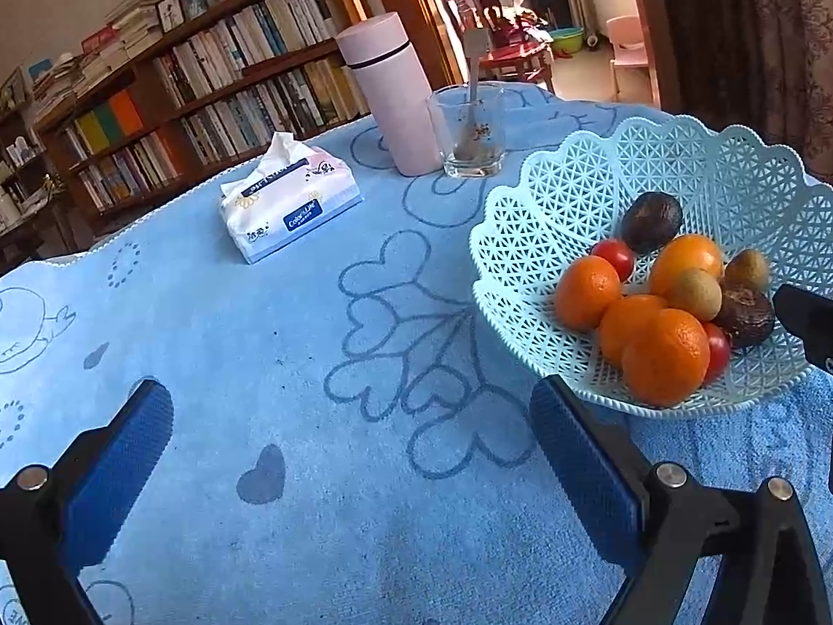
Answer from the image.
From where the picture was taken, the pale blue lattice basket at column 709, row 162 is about 9 in away.
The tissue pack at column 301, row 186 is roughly 5 in across.
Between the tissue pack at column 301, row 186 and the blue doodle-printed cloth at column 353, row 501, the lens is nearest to the blue doodle-printed cloth.
